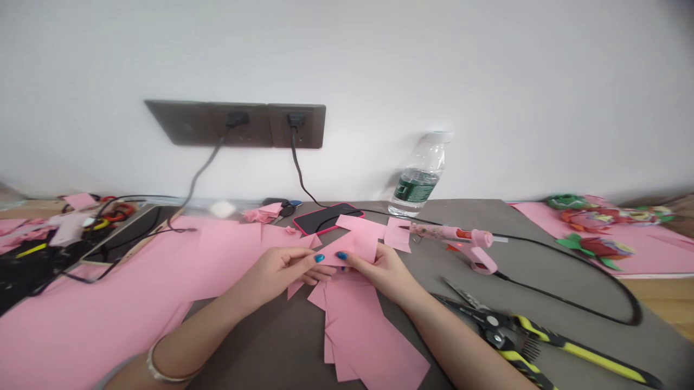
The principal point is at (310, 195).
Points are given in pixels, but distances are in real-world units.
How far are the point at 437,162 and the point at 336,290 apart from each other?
0.31 m

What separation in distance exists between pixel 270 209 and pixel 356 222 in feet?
0.60

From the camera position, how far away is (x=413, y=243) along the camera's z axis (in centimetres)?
31.0

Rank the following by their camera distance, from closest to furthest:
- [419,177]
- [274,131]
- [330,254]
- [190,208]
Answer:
[330,254] → [274,131] → [419,177] → [190,208]

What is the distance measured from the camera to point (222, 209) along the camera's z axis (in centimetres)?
36.7

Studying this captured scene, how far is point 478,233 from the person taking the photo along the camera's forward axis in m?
0.23

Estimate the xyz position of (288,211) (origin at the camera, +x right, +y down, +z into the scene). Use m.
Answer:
(-0.049, 0.047, 0.381)

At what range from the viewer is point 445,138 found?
0.856 ft

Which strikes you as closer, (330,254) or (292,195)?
(330,254)

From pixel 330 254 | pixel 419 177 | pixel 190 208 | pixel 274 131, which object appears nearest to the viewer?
pixel 330 254

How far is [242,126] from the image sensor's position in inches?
10.47

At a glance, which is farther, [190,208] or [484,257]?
[190,208]

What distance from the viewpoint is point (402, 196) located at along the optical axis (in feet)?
1.12

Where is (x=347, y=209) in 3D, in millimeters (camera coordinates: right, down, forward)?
(84, 42, 382)

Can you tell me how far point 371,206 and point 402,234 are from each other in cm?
11.7

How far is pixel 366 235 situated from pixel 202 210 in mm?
355

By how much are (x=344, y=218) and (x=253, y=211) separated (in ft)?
0.64

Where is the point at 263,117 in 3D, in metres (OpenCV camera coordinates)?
(-0.071, -0.156, 0.253)

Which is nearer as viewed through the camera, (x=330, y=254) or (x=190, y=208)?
(x=330, y=254)

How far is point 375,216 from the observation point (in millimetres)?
365

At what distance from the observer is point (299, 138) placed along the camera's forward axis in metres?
0.28

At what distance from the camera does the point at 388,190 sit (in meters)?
0.40

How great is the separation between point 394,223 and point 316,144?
0.854 feet
